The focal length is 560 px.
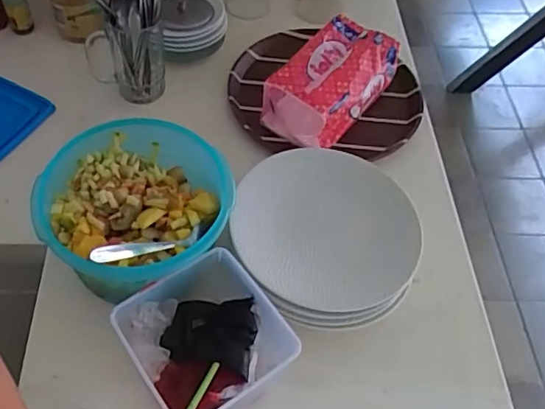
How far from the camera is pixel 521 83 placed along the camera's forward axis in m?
2.172

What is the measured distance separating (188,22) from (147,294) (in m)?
0.458

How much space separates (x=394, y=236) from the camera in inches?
25.99

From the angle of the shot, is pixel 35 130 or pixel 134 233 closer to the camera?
pixel 134 233

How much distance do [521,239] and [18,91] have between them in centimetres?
150.4

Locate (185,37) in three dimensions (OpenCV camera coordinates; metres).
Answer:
(-0.131, -0.249, 0.826)

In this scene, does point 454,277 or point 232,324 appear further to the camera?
point 454,277

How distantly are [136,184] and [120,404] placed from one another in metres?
0.232

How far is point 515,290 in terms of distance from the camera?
1.639 metres

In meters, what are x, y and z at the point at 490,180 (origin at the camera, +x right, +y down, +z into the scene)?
(0.701, -0.079, 1.899)

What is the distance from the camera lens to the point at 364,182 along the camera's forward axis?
0.664 metres

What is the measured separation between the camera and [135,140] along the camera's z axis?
0.634 meters

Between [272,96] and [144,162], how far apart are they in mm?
202

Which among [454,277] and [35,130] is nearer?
[454,277]

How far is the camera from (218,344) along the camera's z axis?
1.812 feet

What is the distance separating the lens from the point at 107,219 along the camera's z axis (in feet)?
1.917

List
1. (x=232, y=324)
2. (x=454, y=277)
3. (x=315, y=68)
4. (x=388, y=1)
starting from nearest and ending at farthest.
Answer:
(x=232, y=324) → (x=454, y=277) → (x=315, y=68) → (x=388, y=1)

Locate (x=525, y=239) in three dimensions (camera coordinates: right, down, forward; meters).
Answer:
(0.751, 0.103, 1.766)

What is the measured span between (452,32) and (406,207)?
1.818 meters

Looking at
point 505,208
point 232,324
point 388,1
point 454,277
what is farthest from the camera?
point 505,208

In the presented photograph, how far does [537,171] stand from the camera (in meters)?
1.936

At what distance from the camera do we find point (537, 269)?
5.562 ft

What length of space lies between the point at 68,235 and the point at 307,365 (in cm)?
29.1
